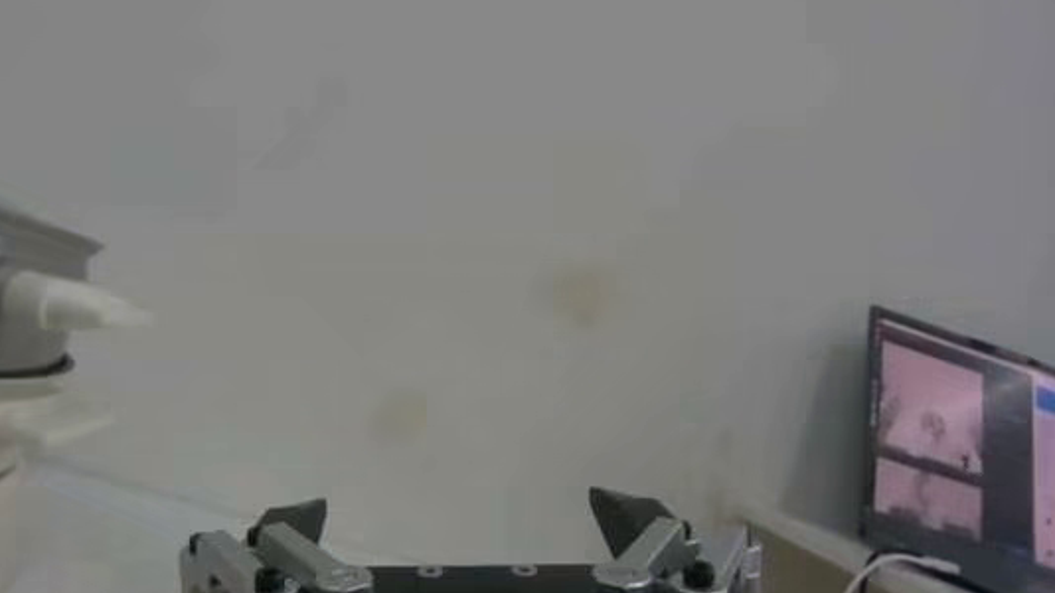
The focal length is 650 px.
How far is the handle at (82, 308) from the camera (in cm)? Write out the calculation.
Real size: about 7.0 cm
Opposite edges: (5, 293), (146, 322)
Size in pixels = sqrt((146 - 5)^2 + (322 - 293)^2) = 144 px
Distance = focal length * real size / size in pixels = 650 * 7.0 / 144 = 31.6 cm
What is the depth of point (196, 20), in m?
0.648
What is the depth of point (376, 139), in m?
0.670
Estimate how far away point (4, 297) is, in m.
0.291
